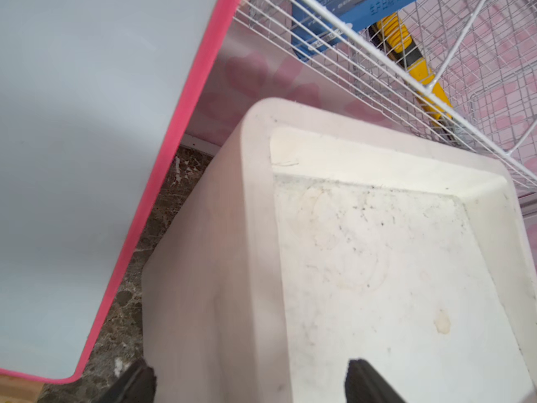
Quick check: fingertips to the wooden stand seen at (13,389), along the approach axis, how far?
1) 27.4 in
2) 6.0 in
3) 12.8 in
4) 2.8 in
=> 4
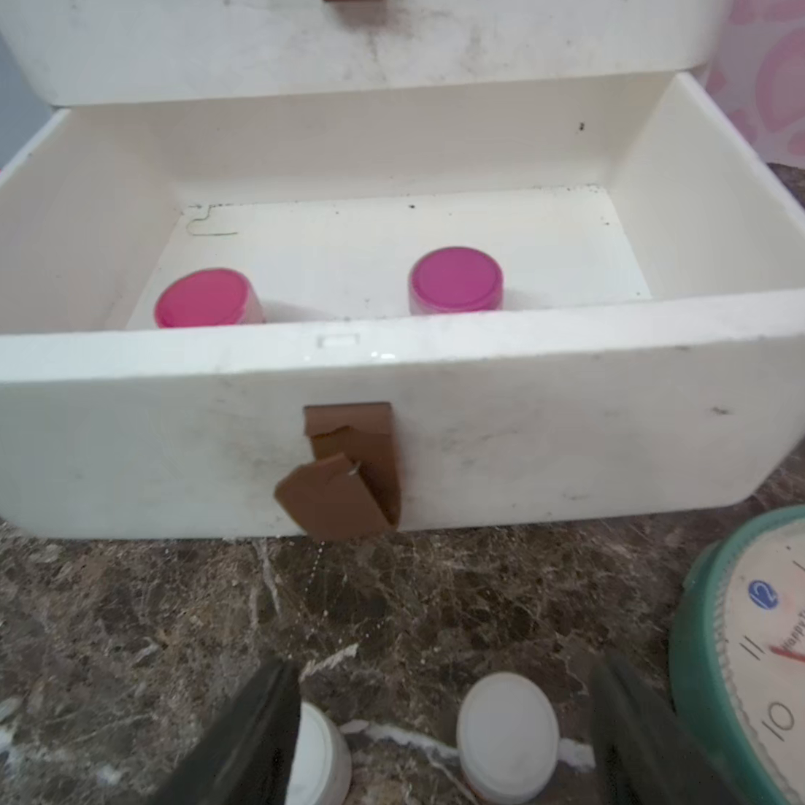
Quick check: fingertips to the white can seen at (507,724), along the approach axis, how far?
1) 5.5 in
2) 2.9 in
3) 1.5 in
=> 3
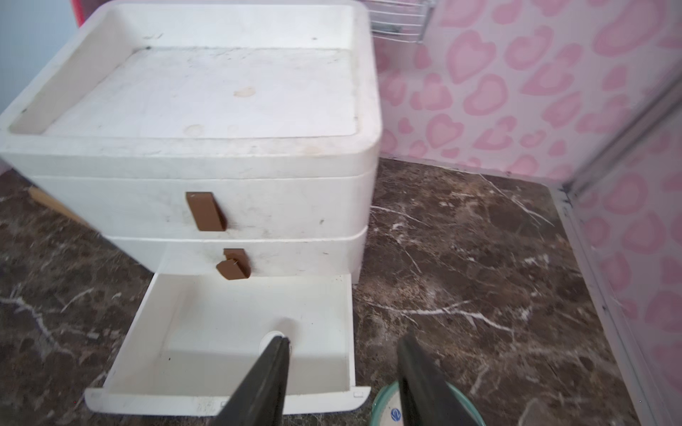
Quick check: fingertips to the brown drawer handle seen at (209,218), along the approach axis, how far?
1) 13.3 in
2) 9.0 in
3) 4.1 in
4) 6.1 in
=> 3
